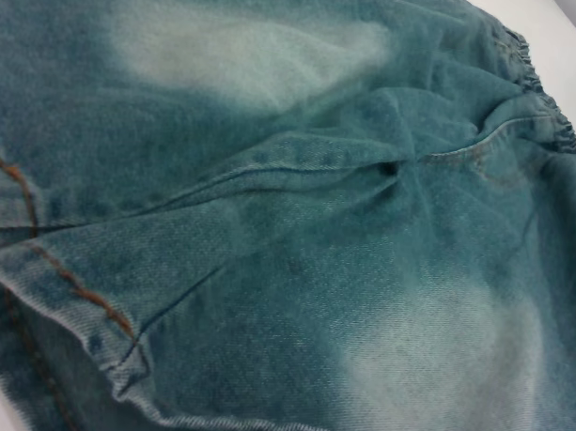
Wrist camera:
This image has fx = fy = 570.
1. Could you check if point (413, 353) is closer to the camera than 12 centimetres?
No
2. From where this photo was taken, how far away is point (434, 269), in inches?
12.1 inches
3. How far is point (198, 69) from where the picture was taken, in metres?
0.275 metres
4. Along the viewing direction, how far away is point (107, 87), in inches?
9.5 inches
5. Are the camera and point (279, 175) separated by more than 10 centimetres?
Yes
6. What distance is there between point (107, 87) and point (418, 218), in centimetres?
17.8 centimetres
